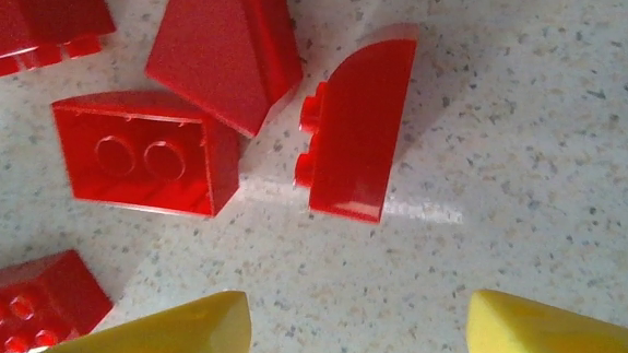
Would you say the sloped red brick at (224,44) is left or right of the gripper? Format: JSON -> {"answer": "left"}
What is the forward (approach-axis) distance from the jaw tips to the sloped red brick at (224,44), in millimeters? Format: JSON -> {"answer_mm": 31}
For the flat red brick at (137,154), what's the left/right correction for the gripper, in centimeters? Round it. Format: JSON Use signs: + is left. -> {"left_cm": 6}
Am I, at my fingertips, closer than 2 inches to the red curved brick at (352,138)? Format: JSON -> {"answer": true}
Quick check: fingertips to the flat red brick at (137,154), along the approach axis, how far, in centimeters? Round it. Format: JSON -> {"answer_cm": 4}
